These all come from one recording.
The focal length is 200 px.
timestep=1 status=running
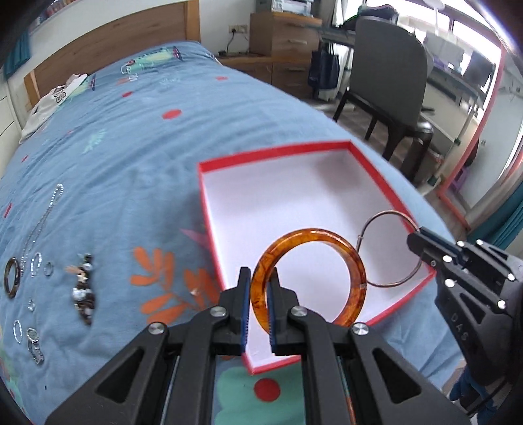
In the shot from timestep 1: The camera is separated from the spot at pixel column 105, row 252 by 176 millimeters.
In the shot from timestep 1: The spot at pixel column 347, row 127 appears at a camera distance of 1325 millimeters.
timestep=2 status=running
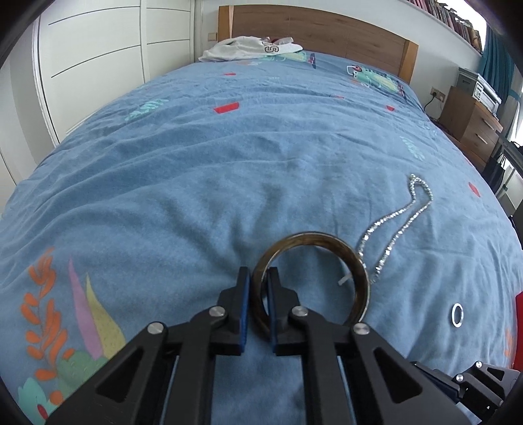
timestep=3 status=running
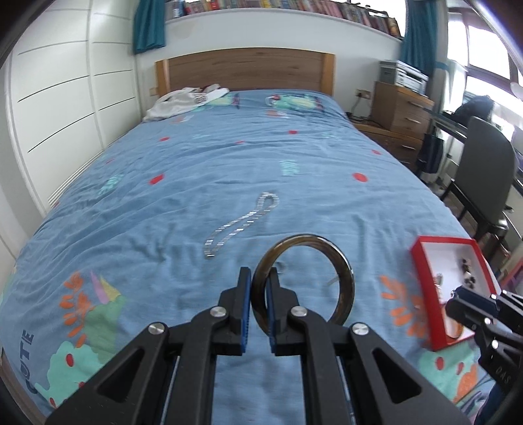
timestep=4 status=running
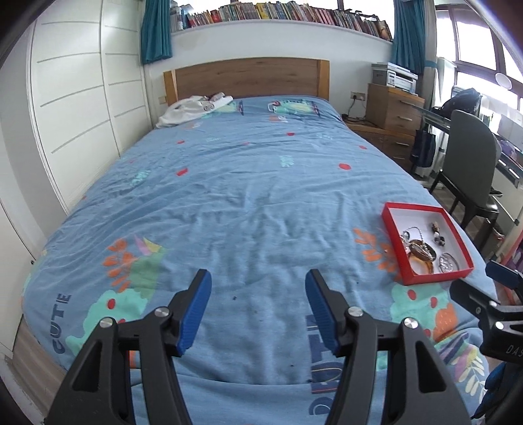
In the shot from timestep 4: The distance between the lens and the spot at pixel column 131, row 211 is 471 millimeters.
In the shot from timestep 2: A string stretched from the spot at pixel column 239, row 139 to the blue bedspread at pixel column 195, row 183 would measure 76 millimeters.
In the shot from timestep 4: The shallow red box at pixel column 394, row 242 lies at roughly 345 millimeters from the camera.
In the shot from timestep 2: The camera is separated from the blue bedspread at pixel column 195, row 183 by 166 millimeters.
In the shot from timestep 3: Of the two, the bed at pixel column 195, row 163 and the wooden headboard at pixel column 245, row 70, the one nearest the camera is the bed.
